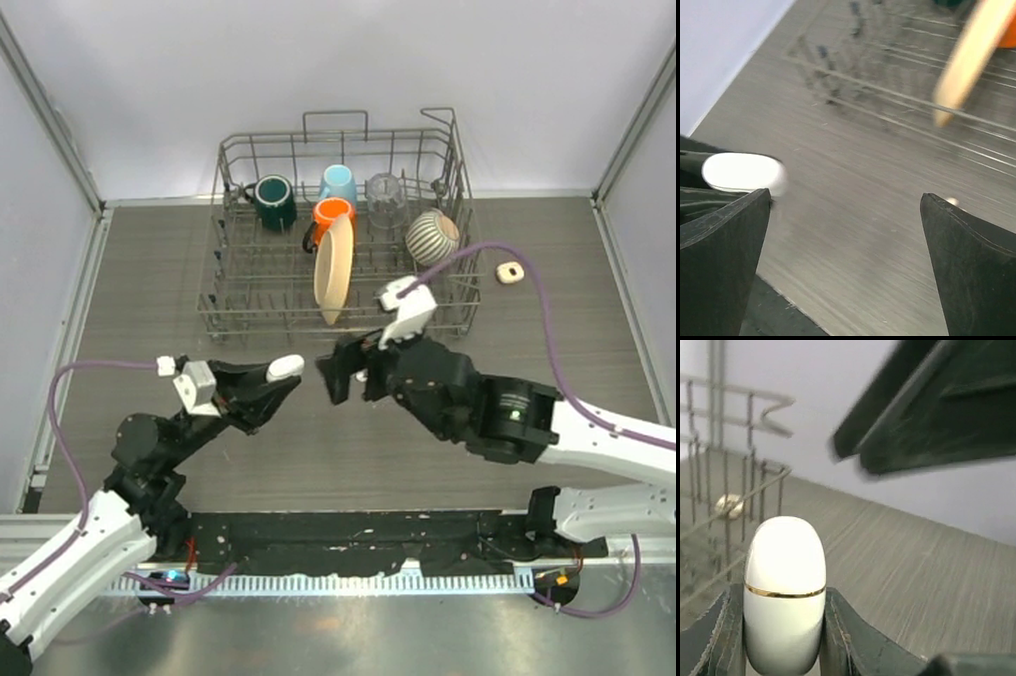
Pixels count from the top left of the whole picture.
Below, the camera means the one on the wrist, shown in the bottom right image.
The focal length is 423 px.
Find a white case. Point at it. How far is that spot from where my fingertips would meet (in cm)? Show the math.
Where the fingertips would meet: at (782, 594), depth ≈ 14.9 cm
White case: at (783, 564), depth ≈ 11.1 cm
Forward = object depth - fingertip depth = 11.1 - 14.9 = -3.8 cm
Right of the fingertips ≈ 0.1 cm
Down from the fingertips ≈ -1.2 cm
Distance = √(forward² + right² + down²) = √((-3.8)² + 0.1² + (-1.2)²) = 4.0 cm
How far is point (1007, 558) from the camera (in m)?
0.685
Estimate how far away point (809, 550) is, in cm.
11.8
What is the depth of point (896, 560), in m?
0.650
